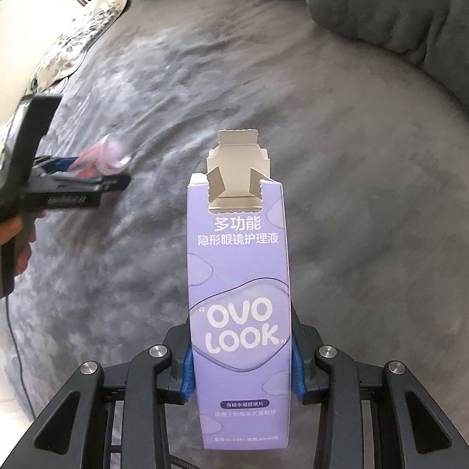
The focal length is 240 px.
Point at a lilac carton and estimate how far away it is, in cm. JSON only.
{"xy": [237, 255], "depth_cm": 8.2}
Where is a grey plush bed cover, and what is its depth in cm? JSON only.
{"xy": [415, 229], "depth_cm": 13.8}
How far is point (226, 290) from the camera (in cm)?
8.0
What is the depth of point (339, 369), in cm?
6.4
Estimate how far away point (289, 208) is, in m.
0.173
